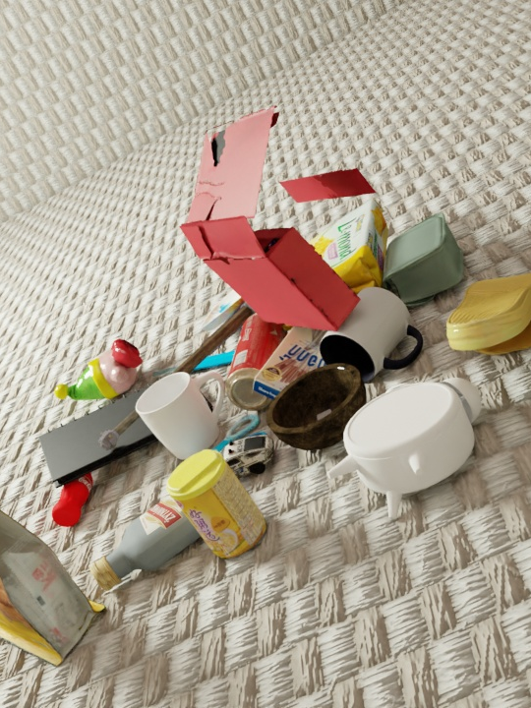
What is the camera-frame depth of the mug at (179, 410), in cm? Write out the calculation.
Edge pixels: (178, 372), (179, 459)
Real size across the view: about 11.4 cm
Size in pixels = sqrt((179 - 178)^2 + (459 - 372)^2) = 87 px
Focal length: about 900 px
Distance from the camera = focal length * real size / size in pixels = 900 * 11.4 / 87 = 117.9 cm
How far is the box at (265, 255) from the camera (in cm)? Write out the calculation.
Edge pixels: (272, 108), (272, 323)
Real size across the view: about 26.4 cm
Size in pixels = 323 - 108 = 215 px
Distance from the camera = focal length * real size / size in pixels = 900 * 26.4 / 215 = 110.5 cm
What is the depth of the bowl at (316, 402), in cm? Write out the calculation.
Edge pixels: (270, 405), (364, 405)
Real size across the view: about 10.8 cm
Size in pixels = 364 - 270 = 94 px
Distance from the camera = focal length * real size / size in pixels = 900 * 10.8 / 94 = 103.4 cm
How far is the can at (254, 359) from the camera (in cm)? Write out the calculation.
Edge pixels: (262, 319), (242, 409)
Real size across the view: about 12.6 cm
Size in pixels = sqrt((262 - 242)^2 + (409 - 319)^2) = 92 px
Distance from the camera = focal length * real size / size in pixels = 900 * 12.6 / 92 = 123.3 cm
